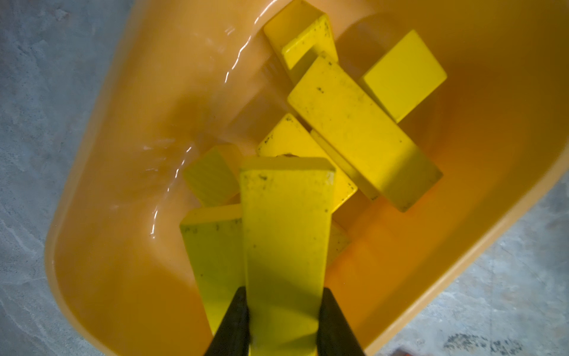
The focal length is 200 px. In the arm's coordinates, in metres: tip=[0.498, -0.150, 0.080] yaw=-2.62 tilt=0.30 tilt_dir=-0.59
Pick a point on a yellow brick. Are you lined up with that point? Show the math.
Yellow brick: pixel (299, 30)
Spot straight below the gripper: (281, 293)
Gap right in the picture ~ 0.006 m
Gap up in the picture ~ 0.122 m
Picture right, in the arm's axes = (cos(yaw), sin(yaw)) = (cos(-2.62), sin(-2.62)) = (-0.867, -0.498)
Picture up, in the arm's axes = (-sin(yaw), cos(yaw)) = (0.498, -0.867)
Move = gap right * picture right + gap up * picture up = 0.006 * (-0.867, -0.498) + 0.122 * (0.498, -0.867) = (0.056, -0.109) m
New position = tip + move = (0.498, -0.150) + (0.056, -0.109) = (0.554, -0.259) m
Length of the move = sqrt(0.056**2 + (-0.109)**2) = 0.123 m
Lined up (within 0.02 m)? 0.123 >= 0.02, so no
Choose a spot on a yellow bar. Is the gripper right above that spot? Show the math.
Yellow bar: pixel (210, 226)
Spot straight below the gripper: (281, 293)
Gap right in the picture ~ -0.031 m
Gap up in the picture ~ 0.032 m
Picture right, in the arm's axes = (cos(yaw), sin(yaw)) = (cos(-2.62), sin(-2.62)) = (-0.867, -0.498)
Picture up, in the arm's axes = (-sin(yaw), cos(yaw)) = (0.498, -0.867)
Move = gap right * picture right + gap up * picture up = -0.031 * (-0.867, -0.498) + 0.032 * (0.498, -0.867) = (0.043, -0.012) m
New position = tip + move = (0.498, -0.150) + (0.043, -0.012) = (0.541, -0.162) m
Length of the move = sqrt(0.043**2 + (-0.012)**2) = 0.045 m
Lined up (within 0.02 m)? 0.045 >= 0.02, so no
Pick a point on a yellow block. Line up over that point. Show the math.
Yellow block: pixel (327, 97)
Spot straight below the gripper: (281, 293)
Gap right in the picture ~ 0.022 m
Gap up in the picture ~ 0.088 m
Picture right, in the arm's axes = (cos(yaw), sin(yaw)) = (cos(-2.62), sin(-2.62)) = (-0.867, -0.498)
Picture up, in the arm's axes = (-sin(yaw), cos(yaw)) = (0.498, -0.867)
Move = gap right * picture right + gap up * picture up = 0.022 * (-0.867, -0.498) + 0.088 * (0.498, -0.867) = (0.025, -0.087) m
New position = tip + move = (0.498, -0.150) + (0.025, -0.087) = (0.523, -0.237) m
Length of the move = sqrt(0.025**2 + (-0.087)**2) = 0.091 m
Lined up before moving (within 0.02 m)? 0.091 >= 0.02, so no
